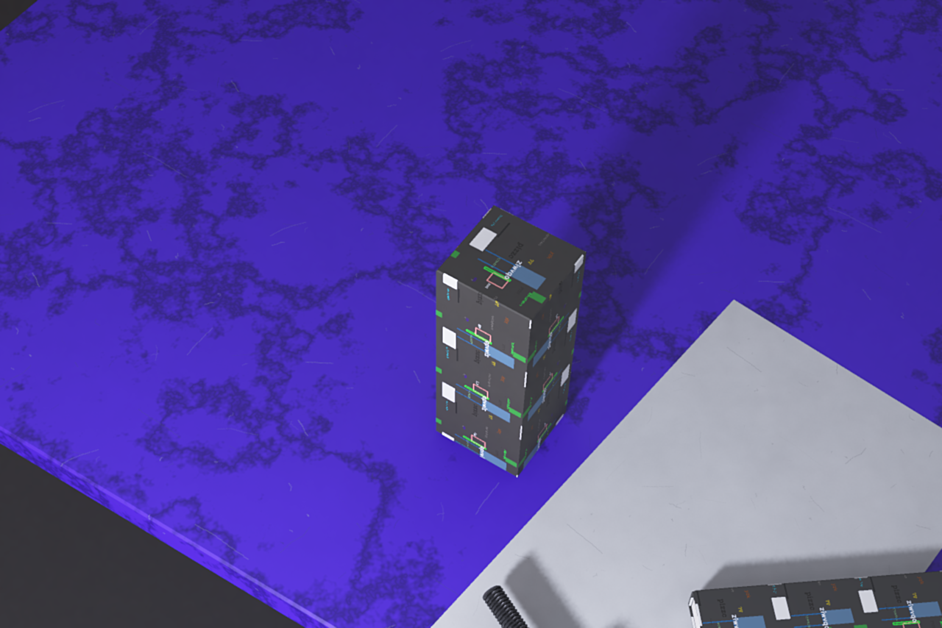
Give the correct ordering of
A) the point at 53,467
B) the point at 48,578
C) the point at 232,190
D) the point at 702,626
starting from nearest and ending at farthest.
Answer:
the point at 702,626
the point at 53,467
the point at 232,190
the point at 48,578

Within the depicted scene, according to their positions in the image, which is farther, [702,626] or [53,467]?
[53,467]

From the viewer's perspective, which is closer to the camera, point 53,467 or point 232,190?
point 53,467

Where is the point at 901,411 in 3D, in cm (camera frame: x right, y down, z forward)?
(33.4, 7.6, 114.2)

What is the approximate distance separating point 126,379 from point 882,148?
2.249ft

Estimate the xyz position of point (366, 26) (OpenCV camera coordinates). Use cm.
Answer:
(-9.9, -27.2, 139.4)

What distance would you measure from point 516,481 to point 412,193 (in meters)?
0.298

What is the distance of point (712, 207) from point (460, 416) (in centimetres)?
32.8

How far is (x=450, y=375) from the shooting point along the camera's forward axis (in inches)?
41.41

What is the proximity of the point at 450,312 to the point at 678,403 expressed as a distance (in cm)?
24.2

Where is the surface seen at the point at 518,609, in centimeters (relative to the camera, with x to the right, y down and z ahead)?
(3.3, 20.8, 103.5)

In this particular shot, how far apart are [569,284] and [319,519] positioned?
0.863ft

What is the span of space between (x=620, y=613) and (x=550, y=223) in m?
0.363

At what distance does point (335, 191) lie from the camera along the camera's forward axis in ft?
4.161

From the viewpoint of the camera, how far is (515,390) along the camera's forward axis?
3.328 feet

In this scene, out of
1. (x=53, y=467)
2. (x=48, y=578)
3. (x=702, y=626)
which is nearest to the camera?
(x=702, y=626)

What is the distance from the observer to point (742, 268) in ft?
4.021

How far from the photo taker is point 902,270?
4.027ft

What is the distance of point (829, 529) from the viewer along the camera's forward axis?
1079 mm

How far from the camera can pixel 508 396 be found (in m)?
1.025

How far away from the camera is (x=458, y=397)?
3.501ft

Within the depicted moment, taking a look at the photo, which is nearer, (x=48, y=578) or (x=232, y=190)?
(x=232, y=190)

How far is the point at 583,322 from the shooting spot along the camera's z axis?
3.900 ft
